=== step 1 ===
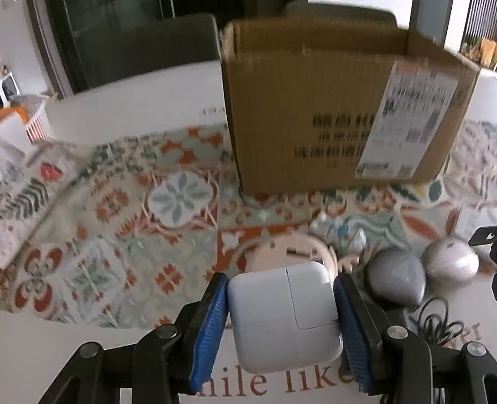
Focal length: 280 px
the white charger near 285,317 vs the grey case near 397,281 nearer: the white charger
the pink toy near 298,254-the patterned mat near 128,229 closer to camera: the pink toy
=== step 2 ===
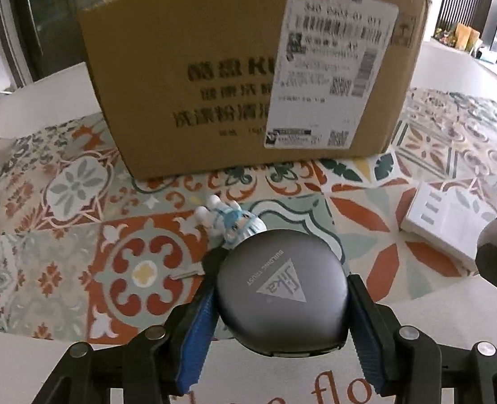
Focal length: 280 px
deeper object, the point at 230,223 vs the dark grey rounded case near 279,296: the point at 230,223
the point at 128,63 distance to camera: 14.8 cm
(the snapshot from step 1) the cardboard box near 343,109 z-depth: 21.1 cm
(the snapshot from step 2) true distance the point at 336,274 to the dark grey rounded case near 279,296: 2.5 cm
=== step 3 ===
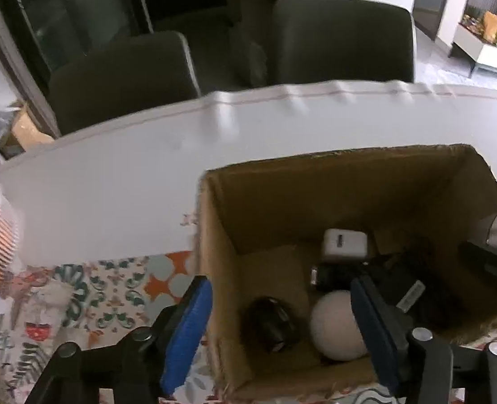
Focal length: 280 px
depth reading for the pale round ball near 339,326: 22.0 cm
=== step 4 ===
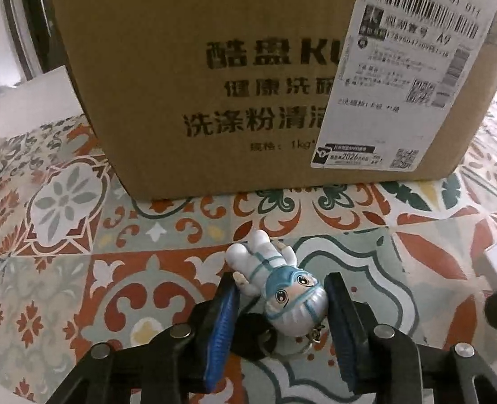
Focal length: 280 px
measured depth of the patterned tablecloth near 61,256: 15.5 cm
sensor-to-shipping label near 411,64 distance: 10.3 cm
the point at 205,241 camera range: 15.6 cm
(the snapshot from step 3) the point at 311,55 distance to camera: 59.0 cm
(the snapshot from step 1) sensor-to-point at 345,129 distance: 22.7 cm
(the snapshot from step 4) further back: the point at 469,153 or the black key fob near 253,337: the point at 469,153
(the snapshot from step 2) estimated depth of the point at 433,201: 18.3 cm
